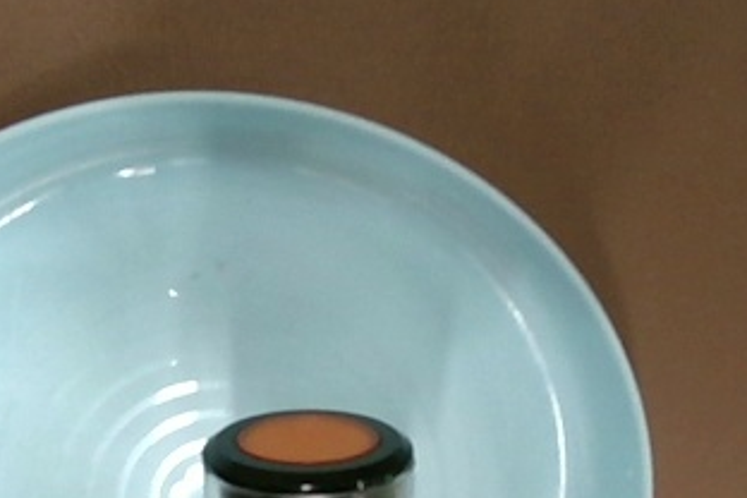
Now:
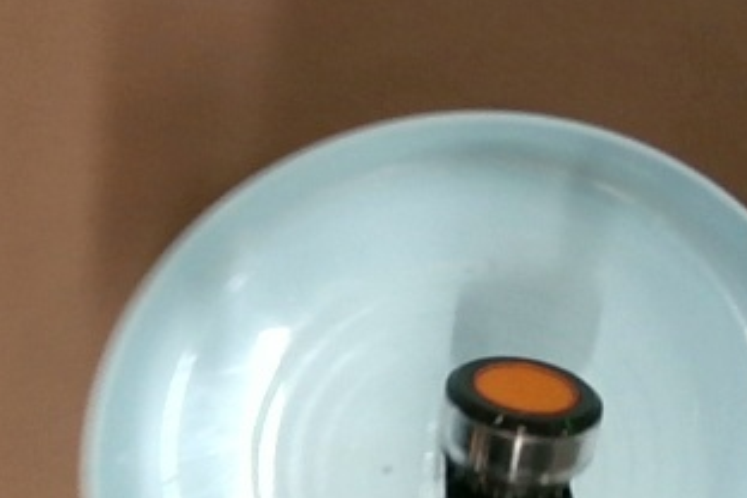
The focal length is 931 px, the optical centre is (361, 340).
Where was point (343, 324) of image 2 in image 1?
[64, 349]
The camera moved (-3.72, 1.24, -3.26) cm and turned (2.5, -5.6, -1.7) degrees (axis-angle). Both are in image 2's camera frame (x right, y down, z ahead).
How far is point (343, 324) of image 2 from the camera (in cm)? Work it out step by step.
Match in image 1: (64, 349)
Lens distortion: small
Without the rotation = (64, 349) rotated by (-2.5, 5.6, 1.7) degrees = (161, 382)
Disparity in x = 161 - 343 = -182 px
Pixels from centre = 161 - 361 = -200 px
Depth = (focal length * move right - pixels from centre * move ahead) / disparity = (931 * (-3.72) - (-200) * (-3.26)) / (-182) = (-3463.32 - 652) / (-182) = -4115.32 / (-182) = 22.6 cm
